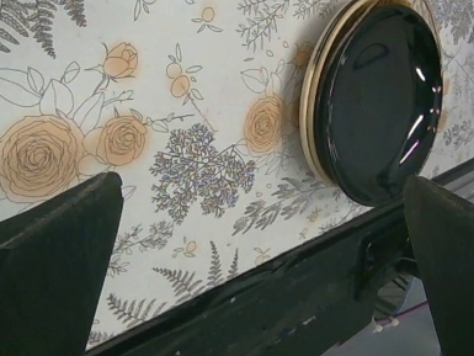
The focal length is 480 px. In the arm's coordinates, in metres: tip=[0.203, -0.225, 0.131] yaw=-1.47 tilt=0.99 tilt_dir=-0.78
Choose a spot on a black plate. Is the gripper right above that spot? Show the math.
Black plate: at (378, 105)
Where the gripper would land: (73, 115)
Error right in the image ≈ 0.228 m
Error up in the image ≈ -0.037 m (measured in the arm's xy plane; from this camera angle, the point appears above the landing spot)
Image right, in the arm's axes = (cos(yaw), sin(yaw)) = (cos(-1.47), sin(-1.47)) = (0.101, -0.995)
Image up, in the arm's axes = (-sin(yaw), cos(yaw)) = (0.995, 0.101)
Move = error right × image right + error up × image up = 0.228 × (0.101, -0.995) + (-0.037) × (0.995, 0.101) = (-0.014, -0.231) m
Goal = tip + move = (0.203, -0.225) + (-0.014, -0.231) = (0.189, -0.456) m
Length of the move = √((-0.014)² + (-0.231)²) = 0.231 m
Lined up (within 0.02 m)? 0.231 ≥ 0.02, so no
